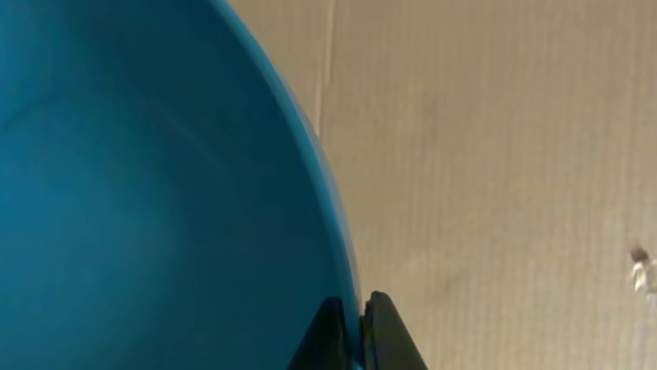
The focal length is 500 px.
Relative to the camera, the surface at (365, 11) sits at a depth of 31.2 centimetres.
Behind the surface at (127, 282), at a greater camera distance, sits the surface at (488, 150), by 12.8 centimetres.
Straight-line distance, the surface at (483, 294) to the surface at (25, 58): 26.5 centimetres.
